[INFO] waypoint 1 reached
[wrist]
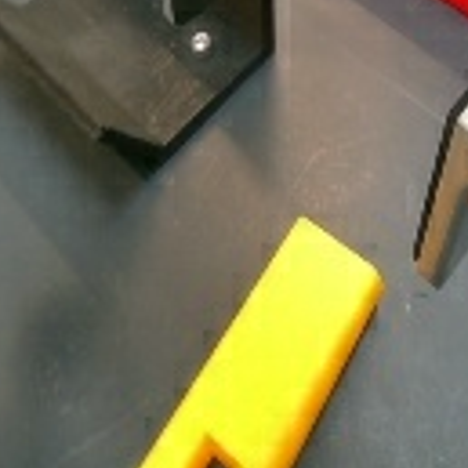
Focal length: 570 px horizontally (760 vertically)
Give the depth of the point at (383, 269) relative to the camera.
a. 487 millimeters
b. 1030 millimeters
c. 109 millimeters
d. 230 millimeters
d. 230 millimeters
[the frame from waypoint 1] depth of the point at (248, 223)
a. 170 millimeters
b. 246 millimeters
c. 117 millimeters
b. 246 millimeters
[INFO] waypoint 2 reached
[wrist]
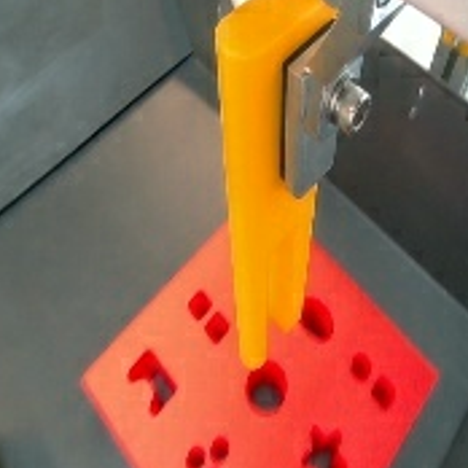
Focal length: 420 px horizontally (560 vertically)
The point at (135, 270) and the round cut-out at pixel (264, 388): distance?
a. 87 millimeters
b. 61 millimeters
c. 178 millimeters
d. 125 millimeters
c. 178 millimeters
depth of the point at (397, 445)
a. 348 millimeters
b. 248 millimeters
a. 348 millimeters
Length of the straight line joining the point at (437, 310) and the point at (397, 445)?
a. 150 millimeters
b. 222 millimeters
a. 150 millimeters
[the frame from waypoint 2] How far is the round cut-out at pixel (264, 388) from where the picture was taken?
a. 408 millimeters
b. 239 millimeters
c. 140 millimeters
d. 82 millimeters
a. 408 millimeters
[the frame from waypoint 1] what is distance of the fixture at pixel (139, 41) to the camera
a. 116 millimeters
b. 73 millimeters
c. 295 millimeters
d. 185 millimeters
c. 295 millimeters
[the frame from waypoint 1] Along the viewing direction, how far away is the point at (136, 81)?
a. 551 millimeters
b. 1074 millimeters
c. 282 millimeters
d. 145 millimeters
c. 282 millimeters
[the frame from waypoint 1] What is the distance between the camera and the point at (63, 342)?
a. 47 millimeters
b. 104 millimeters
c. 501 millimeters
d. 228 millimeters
d. 228 millimeters
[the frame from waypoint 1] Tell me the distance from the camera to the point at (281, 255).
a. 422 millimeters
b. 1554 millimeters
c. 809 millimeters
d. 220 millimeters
d. 220 millimeters
